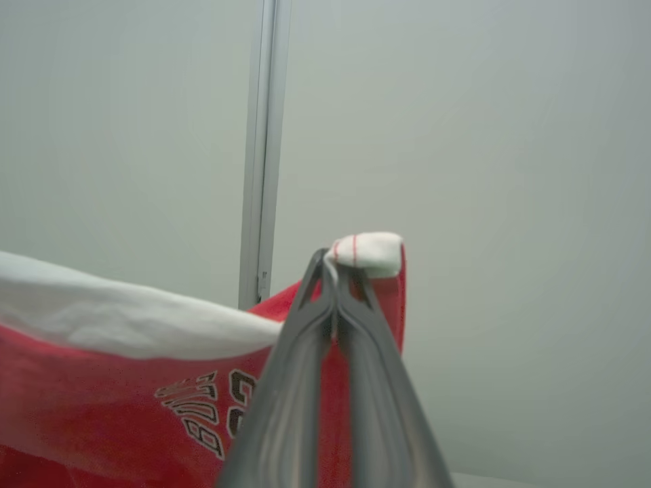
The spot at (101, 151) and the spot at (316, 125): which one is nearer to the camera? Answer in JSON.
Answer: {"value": "spot at (316, 125)"}
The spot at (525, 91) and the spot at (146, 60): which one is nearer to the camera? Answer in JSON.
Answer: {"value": "spot at (525, 91)"}
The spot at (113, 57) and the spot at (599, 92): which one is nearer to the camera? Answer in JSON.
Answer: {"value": "spot at (599, 92)"}
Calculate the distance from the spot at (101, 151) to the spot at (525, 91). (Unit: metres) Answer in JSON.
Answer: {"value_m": 0.815}
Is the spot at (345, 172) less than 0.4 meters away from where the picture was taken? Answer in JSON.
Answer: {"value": false}
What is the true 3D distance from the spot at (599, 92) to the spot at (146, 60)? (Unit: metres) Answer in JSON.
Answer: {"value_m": 0.808}
